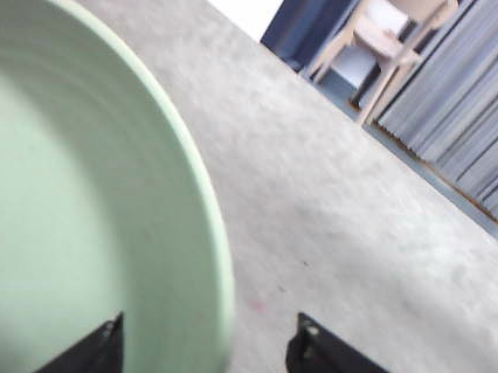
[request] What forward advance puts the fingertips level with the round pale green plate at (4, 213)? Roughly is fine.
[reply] Moving straight along its axis, the tool tip reaches the level of the round pale green plate at (4, 213) after 7 centimetres.
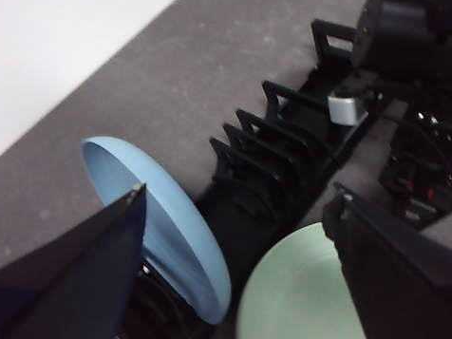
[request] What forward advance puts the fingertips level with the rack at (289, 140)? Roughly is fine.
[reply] Moving straight along its axis, the tool tip reaches the level of the rack at (289, 140) after 29 centimetres.
